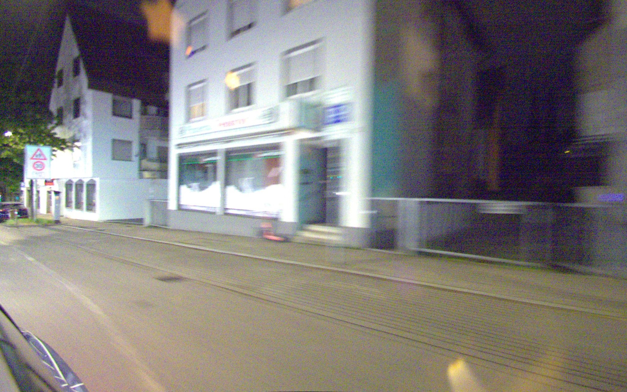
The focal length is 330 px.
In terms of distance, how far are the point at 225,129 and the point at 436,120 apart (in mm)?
8243

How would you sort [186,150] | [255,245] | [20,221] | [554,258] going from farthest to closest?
[20,221]
[186,150]
[255,245]
[554,258]

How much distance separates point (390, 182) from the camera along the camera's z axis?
9915mm

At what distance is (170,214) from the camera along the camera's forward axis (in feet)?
59.3

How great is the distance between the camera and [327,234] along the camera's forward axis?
32.8 feet

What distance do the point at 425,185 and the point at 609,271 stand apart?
6.74 meters

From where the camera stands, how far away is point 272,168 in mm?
11358

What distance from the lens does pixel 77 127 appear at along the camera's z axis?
22.6 m

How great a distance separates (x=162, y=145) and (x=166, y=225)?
32.2ft

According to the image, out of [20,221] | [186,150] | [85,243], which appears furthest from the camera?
[20,221]

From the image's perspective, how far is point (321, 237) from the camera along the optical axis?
999cm

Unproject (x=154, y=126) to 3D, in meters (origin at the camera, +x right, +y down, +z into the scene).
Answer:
(-10.90, -4.67, 23.02)

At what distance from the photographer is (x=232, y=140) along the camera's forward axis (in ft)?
40.5

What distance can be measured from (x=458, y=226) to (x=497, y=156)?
1128 inches

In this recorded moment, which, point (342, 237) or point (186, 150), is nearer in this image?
point (342, 237)

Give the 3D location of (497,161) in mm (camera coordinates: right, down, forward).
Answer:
(19923, -3438, 34437)

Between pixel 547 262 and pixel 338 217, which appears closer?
pixel 547 262

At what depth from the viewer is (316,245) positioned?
978cm

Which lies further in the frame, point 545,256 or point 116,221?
point 116,221

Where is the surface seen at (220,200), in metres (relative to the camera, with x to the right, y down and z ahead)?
(-3.46, 0.20, 12.85)

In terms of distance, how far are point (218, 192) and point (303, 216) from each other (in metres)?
4.11

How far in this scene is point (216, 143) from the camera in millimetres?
12753

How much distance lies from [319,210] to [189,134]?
690 cm
